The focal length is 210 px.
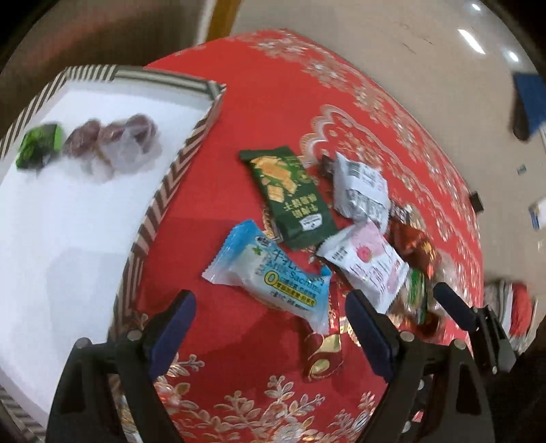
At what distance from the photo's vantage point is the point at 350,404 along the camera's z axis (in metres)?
0.134

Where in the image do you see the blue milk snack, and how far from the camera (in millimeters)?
[273, 276], 123 millimeters

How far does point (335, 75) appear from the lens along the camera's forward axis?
0.305 meters

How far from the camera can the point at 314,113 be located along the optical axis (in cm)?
22.7

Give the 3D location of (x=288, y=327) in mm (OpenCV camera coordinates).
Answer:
(14, 66, 139)

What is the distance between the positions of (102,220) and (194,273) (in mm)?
77

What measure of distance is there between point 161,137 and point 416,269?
0.893 feet

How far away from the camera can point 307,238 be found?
15.4cm

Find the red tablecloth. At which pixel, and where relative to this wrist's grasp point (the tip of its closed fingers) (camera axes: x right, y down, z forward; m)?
[259,109], offset (-0.010, -0.170, 0.065)

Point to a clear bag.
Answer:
[116,143]

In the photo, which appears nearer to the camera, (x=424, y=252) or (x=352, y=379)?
(x=352, y=379)

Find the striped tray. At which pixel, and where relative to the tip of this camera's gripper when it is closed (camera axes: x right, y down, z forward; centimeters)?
(164, 201), offset (-6.3, -5.5, -1.7)

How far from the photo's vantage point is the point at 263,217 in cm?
15.8

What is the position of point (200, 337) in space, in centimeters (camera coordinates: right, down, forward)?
(-4.4, 6.6, 11.7)

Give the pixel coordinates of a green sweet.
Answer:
[39, 146]

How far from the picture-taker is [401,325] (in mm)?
179

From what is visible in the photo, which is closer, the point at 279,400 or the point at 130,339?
the point at 130,339

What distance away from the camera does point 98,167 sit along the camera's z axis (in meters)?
0.101

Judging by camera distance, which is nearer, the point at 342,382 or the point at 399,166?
the point at 342,382

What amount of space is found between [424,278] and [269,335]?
0.580ft

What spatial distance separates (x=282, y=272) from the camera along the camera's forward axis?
0.410 ft

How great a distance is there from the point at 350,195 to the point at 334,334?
112mm
